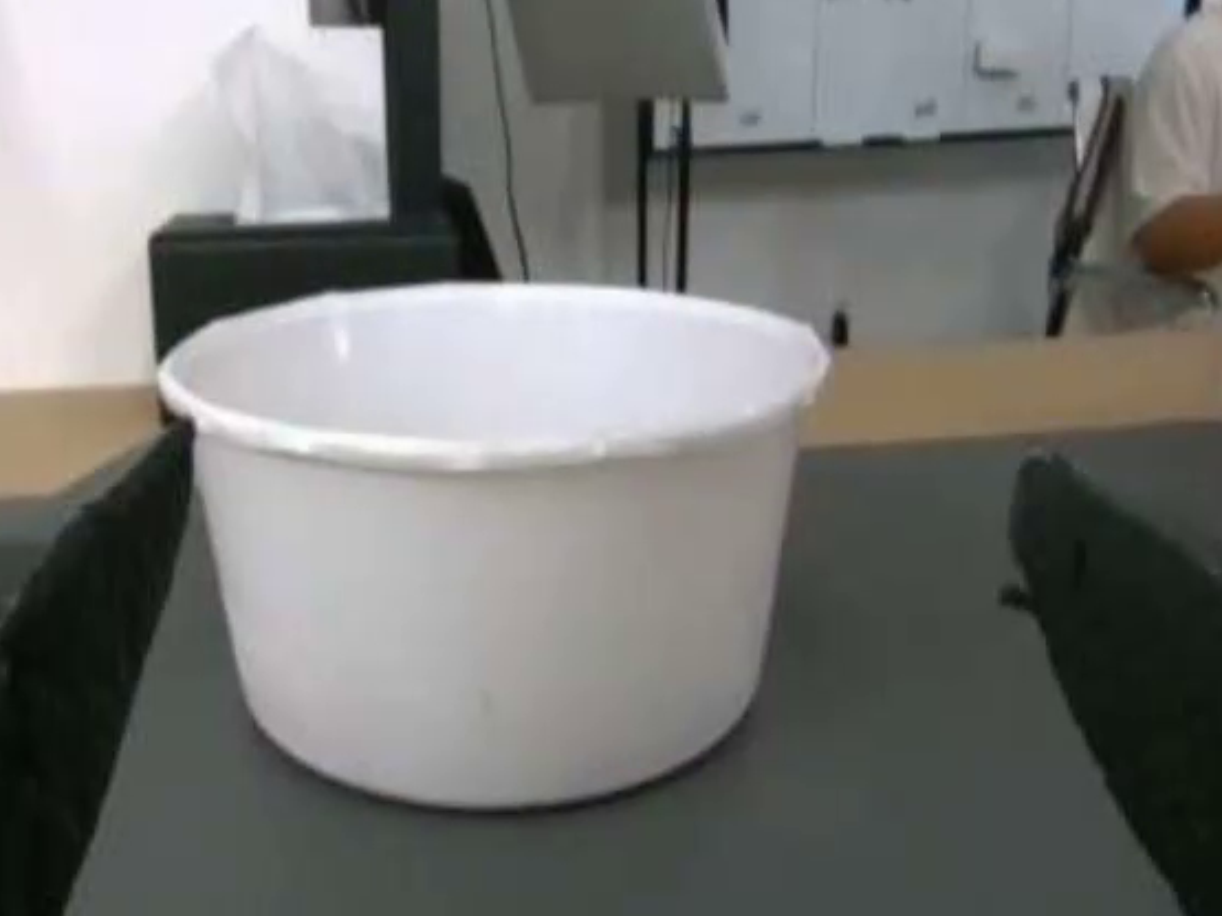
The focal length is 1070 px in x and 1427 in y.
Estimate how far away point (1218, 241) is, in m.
1.846
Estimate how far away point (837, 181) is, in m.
3.230
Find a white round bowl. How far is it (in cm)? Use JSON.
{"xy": [498, 505], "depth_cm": 29.5}
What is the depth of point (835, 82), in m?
2.965
